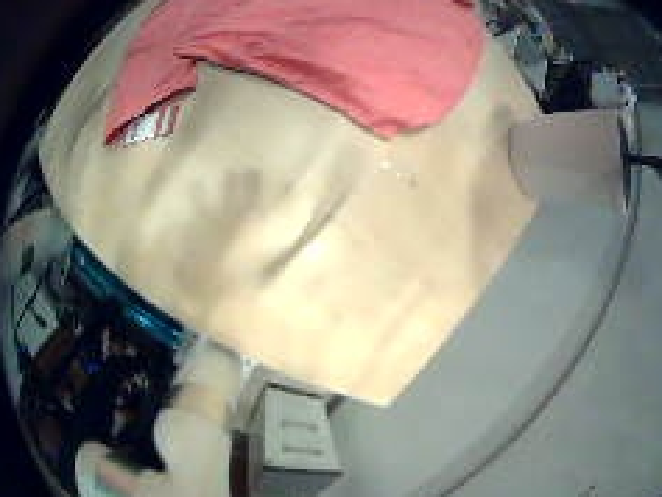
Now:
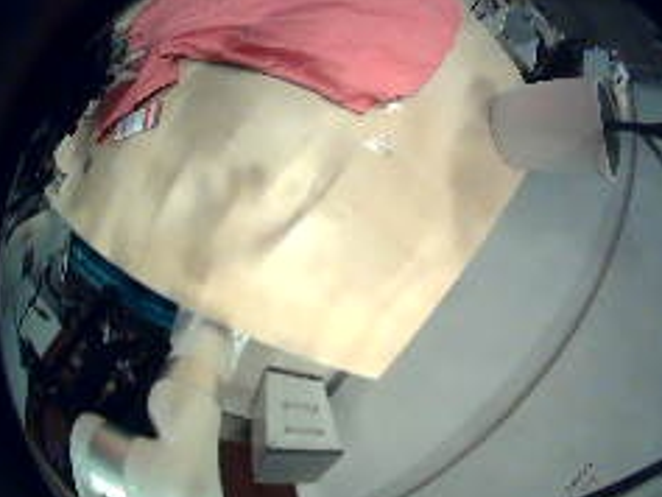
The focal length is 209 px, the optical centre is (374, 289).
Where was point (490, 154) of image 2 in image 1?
[507, 182]
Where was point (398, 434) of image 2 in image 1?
[398, 456]
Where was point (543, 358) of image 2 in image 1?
[549, 384]
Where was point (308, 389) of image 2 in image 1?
[307, 407]
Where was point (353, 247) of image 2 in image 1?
[370, 274]
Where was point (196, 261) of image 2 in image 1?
[203, 280]
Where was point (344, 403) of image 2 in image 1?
[344, 423]
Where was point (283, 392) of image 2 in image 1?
[282, 409]
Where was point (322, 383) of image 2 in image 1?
[322, 402]
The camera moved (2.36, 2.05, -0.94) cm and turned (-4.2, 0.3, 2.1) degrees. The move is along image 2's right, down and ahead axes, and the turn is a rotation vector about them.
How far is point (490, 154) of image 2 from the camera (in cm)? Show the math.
Match in image 1: (507, 182)
Lens distortion: too large to triangulate
Depth by eye ≈ 32.2 cm
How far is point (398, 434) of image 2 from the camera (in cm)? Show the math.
Match in image 1: (398, 456)
Lens distortion: too large to triangulate
Depth by eye ≈ 81.8 cm
